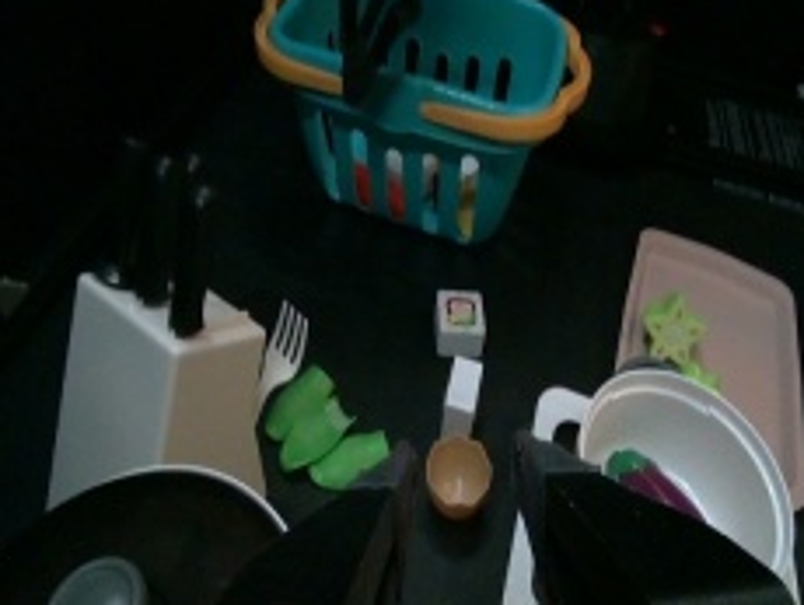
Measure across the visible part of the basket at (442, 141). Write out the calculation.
Physical span ≈ 23.2 cm
Edge pixels: (258, 40), (543, 135)
Apparent span = √((543 - 258)² + (135 - 40)²) = 300 px
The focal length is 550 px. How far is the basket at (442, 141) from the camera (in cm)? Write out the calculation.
Depth = focal length · physical span / apparent span = 550 · 23.2 / 300 = 42.5 cm
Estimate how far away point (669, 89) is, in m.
0.72
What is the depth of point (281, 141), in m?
0.57
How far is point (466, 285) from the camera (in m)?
0.49
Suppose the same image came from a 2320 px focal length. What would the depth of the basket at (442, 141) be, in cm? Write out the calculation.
Depth = focal length · physical span / apparent span = 2320 · 23.2 / 300 = 179.4 cm
